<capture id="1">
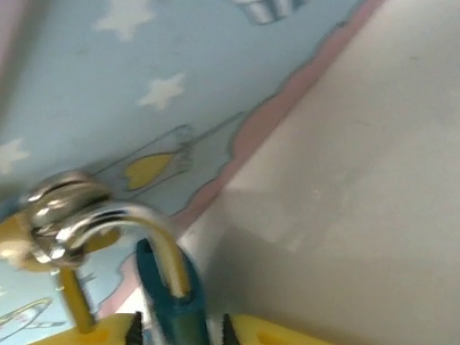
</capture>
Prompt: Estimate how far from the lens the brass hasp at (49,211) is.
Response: roughly 6.9cm

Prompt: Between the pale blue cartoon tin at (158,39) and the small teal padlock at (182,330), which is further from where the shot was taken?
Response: the small teal padlock

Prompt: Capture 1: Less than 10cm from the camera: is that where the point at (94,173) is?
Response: yes

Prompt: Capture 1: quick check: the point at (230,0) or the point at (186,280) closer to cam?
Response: the point at (230,0)

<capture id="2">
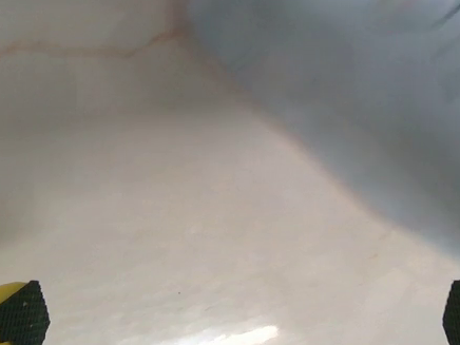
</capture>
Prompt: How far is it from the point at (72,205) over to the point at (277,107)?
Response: roughly 7.3cm

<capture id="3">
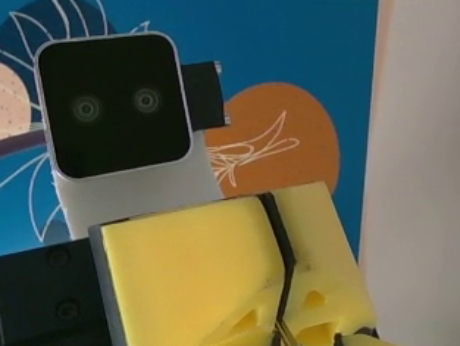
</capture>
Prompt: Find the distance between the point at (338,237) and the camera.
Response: roughly 11.7cm

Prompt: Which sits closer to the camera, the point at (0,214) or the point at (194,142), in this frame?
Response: the point at (194,142)

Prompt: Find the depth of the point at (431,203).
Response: roughly 65.2cm

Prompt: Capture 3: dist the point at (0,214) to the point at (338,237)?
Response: roughly 65.0cm

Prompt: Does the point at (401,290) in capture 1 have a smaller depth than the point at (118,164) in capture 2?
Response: yes

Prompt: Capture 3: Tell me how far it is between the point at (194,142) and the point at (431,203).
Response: roughly 52.6cm

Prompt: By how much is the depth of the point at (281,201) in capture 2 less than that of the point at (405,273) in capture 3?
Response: 51.9cm

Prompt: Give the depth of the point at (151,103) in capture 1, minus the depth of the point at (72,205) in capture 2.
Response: -4.9cm

